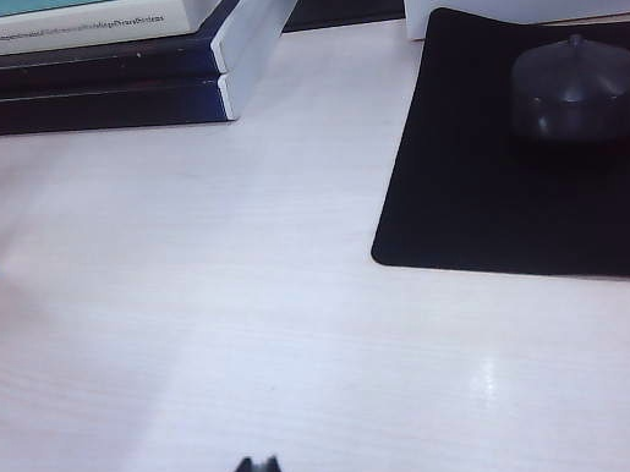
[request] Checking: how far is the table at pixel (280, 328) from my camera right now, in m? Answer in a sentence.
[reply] The range from the camera to the table at pixel (280, 328) is 0.244 meters.
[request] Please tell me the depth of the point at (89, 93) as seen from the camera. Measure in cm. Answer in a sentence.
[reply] The point at (89, 93) sits 39.2 centimeters from the camera.
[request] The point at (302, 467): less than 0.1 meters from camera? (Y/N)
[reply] N
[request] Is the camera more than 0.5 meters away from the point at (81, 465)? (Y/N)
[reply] N
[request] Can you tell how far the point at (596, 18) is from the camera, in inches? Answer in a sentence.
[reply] The point at (596, 18) appears at a camera distance of 14.8 inches.
